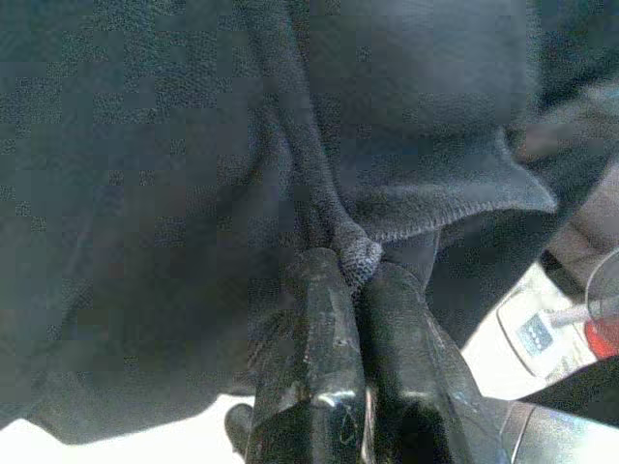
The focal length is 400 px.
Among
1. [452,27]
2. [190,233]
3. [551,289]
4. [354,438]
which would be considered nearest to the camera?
[354,438]

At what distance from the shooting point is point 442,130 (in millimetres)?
93

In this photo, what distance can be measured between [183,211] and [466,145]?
0.07 metres

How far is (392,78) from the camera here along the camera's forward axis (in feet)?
0.28

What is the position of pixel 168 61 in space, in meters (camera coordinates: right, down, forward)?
(-0.028, -0.035, 0.078)

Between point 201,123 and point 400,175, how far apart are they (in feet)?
0.16

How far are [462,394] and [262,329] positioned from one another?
6.4 centimetres

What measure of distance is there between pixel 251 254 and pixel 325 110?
0.134 ft

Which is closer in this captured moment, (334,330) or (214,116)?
(334,330)

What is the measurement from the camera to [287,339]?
0.06m

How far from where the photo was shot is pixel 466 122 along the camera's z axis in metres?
0.09

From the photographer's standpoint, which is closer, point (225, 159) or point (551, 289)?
point (225, 159)

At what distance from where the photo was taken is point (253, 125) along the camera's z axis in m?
0.09

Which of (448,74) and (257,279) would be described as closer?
(448,74)

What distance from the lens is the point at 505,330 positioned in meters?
0.93

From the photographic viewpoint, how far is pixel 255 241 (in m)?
0.10

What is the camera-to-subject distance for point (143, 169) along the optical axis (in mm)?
88

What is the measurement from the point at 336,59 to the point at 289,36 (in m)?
0.01

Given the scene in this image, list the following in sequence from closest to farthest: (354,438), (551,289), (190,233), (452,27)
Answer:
(354,438), (452,27), (190,233), (551,289)

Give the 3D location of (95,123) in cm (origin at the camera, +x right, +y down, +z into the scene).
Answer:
(-4.4, -2.3, 8.0)

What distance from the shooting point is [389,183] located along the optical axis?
0.315 ft

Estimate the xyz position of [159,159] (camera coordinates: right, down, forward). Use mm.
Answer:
(-34, -17, 88)
